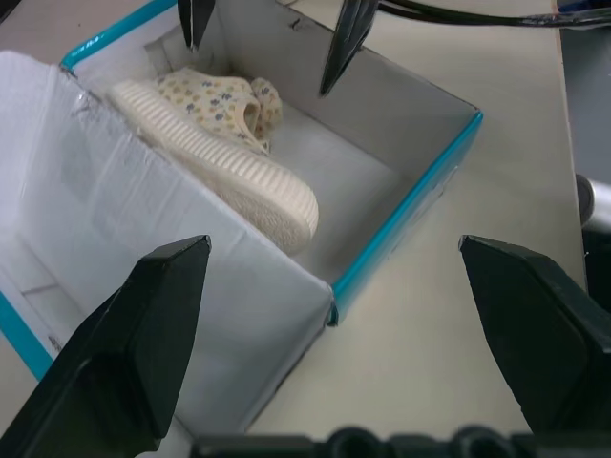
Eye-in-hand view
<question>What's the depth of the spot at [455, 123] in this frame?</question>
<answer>0.214 m.</answer>
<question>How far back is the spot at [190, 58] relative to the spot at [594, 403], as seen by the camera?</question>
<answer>0.210 m.</answer>
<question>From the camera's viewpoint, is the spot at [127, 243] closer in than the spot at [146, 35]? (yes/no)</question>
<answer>Yes.</answer>
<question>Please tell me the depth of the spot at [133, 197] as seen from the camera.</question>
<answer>0.174 m.</answer>
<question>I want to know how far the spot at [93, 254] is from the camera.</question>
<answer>0.192 m.</answer>
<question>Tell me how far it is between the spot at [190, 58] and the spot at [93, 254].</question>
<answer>0.159 m.</answer>
